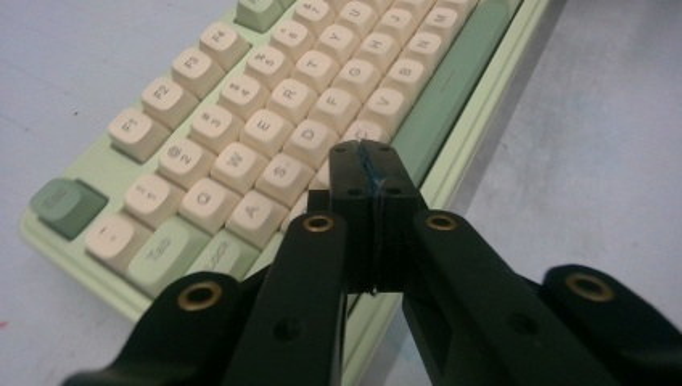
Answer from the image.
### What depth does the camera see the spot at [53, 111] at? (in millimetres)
Close to 203 millimetres.

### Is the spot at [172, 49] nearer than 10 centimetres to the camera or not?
No.

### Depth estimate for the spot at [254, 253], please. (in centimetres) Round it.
It's 12 centimetres away.

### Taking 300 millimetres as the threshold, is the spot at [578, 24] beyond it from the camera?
No.

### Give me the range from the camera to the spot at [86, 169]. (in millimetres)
The depth is 143 millimetres.

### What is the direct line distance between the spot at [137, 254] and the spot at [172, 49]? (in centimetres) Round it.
My estimate is 15 centimetres.

